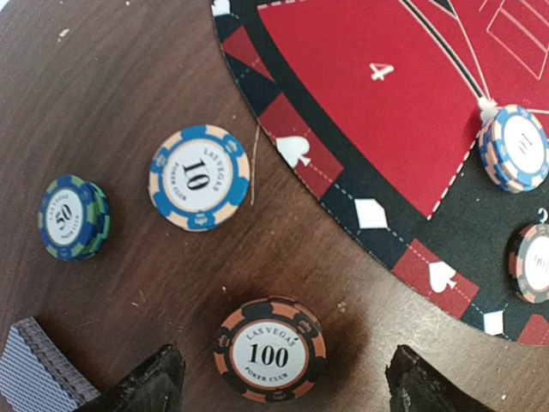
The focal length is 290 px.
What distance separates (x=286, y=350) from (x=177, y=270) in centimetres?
5.8

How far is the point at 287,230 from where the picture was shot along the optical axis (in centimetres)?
11.8

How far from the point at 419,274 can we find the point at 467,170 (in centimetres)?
5.3

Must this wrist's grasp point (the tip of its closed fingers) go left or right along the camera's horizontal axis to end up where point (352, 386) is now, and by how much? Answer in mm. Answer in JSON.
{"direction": "right", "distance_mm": 30}

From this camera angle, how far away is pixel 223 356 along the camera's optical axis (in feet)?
0.309

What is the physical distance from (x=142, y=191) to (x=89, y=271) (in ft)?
0.164

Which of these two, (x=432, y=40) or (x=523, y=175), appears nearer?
(x=523, y=175)

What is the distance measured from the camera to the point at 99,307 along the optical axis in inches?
4.65

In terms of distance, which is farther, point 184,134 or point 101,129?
point 101,129

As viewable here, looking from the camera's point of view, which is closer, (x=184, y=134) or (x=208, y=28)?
(x=184, y=134)

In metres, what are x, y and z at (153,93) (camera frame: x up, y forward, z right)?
(0.061, 0.127, -0.065)

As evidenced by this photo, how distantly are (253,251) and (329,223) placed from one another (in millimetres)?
33

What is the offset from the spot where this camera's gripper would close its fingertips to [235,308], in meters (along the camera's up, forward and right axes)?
(0.014, 0.023, -0.021)

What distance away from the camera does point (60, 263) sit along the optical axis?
12.1cm

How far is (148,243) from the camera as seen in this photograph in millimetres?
120

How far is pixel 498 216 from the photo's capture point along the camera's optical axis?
0.111 metres

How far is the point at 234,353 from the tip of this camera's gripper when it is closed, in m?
0.019

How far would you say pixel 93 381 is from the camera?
0.376ft

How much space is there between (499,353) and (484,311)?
0.030 meters

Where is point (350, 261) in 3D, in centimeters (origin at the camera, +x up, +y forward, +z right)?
(-1.9, 11.5, 2.8)

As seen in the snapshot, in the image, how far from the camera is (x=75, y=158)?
12.6cm

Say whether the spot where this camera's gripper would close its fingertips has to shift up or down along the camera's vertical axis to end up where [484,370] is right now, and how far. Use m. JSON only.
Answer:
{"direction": "down", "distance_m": 0.025}

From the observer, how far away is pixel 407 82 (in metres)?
0.119

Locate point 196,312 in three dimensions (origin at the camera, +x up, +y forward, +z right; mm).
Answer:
(-42, 116, -37)
